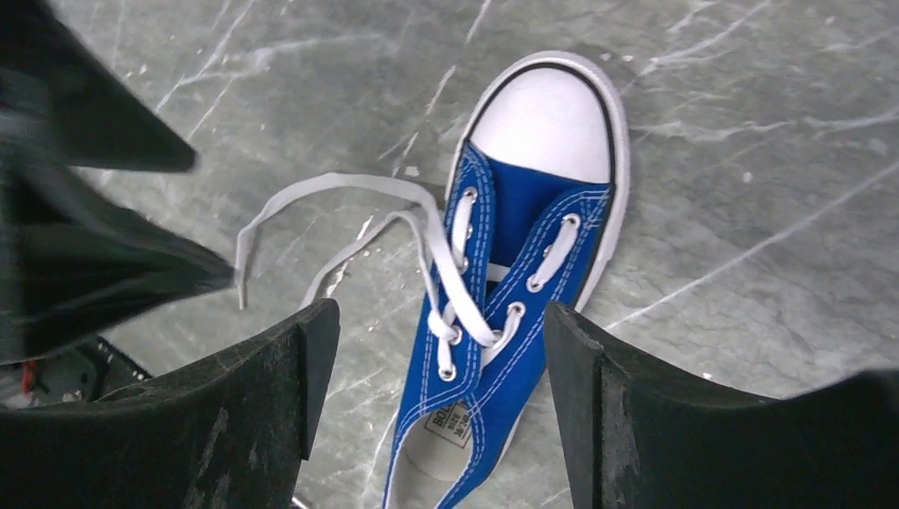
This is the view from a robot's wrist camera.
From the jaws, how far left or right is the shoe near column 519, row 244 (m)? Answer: Right: 0.035 m.
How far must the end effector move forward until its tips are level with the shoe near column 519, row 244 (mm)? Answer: 65 mm.
